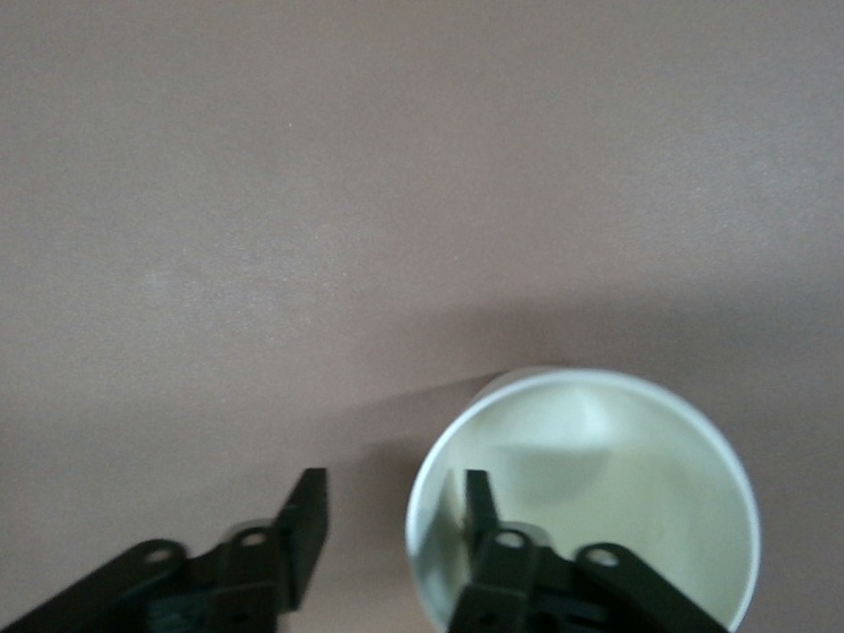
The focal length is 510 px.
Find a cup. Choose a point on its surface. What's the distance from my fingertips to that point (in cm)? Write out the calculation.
Where the fingertips would meet: pixel (394, 515), depth: about 16.4 cm
Cup: pixel (594, 455), depth: about 18.7 cm
Forward = object depth - fingertip depth = 18.7 - 16.4 = 2.3 cm
Right of the fingertips: about 7.2 cm
Down from the fingertips: about -1.3 cm
Straight-line distance = sqrt(forward^2 + right^2 + down^2) = sqrt(2.3^2 + 7.2^2 + (-1.3)^2) = 7.7 cm
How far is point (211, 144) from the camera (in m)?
0.198
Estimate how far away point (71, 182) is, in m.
0.200
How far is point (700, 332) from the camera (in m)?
0.193
